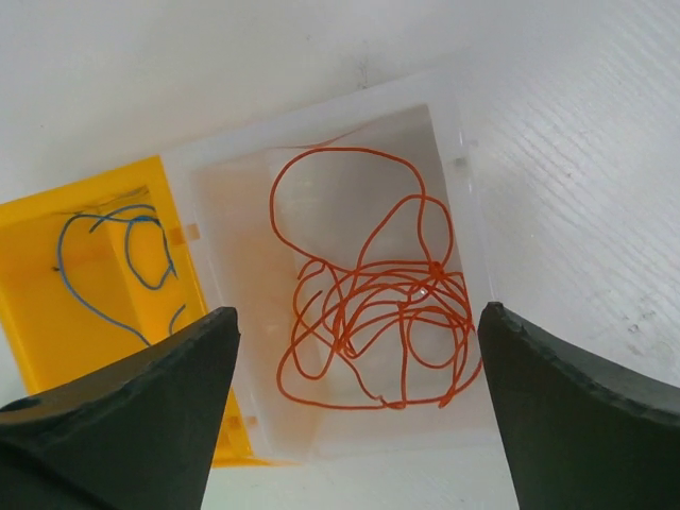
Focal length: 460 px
how far the yellow bin @ x=68, y=342 from gripper fingers
[A] 32.4cm
[B] 19.1cm
[B]

